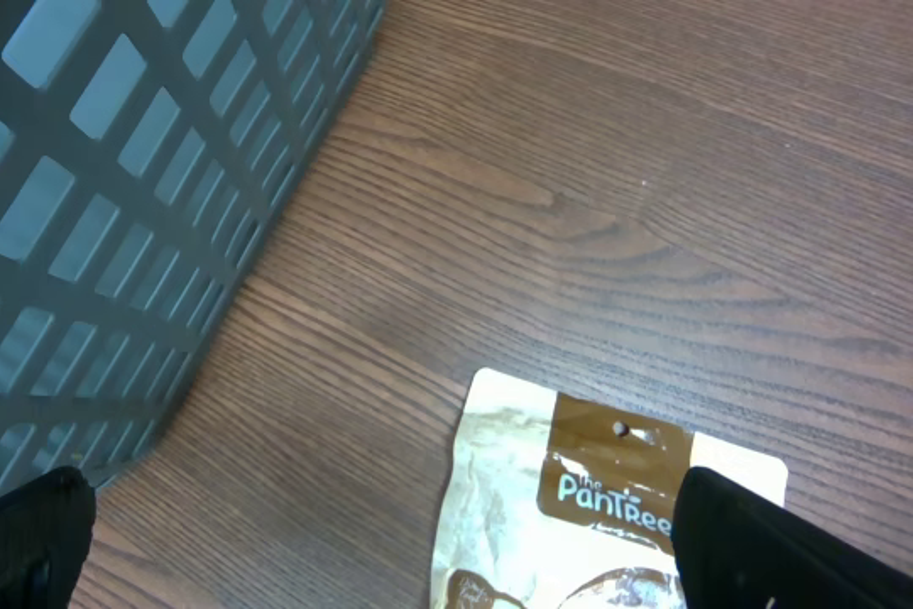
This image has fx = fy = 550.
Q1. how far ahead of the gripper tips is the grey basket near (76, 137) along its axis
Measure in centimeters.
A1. ~7.3 cm

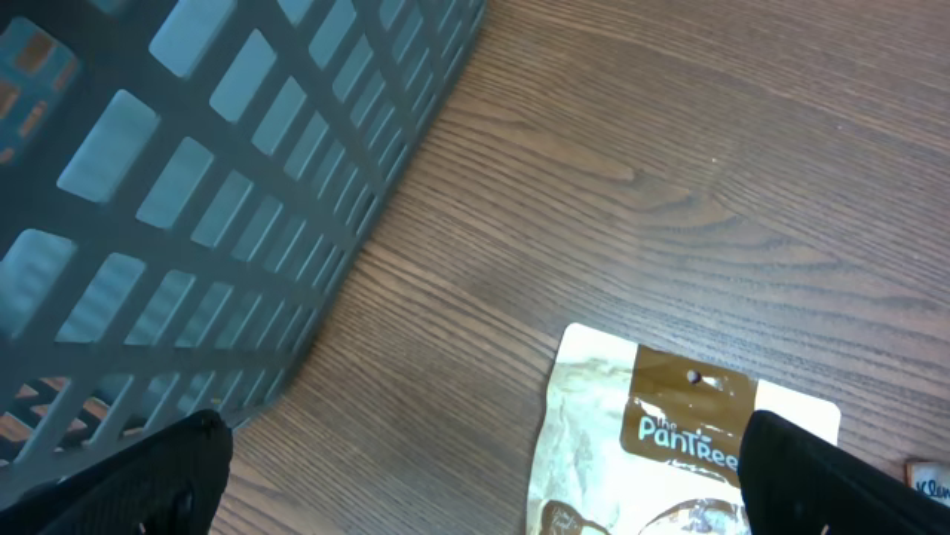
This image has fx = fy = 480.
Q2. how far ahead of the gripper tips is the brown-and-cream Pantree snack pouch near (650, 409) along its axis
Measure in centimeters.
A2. ~13.3 cm

